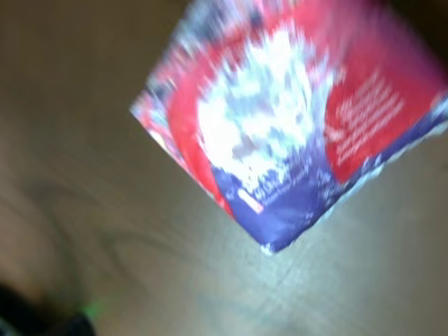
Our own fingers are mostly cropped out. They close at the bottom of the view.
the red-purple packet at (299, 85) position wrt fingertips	1.5 cm to the right, then 4.9 cm up, then 10.3 cm forward
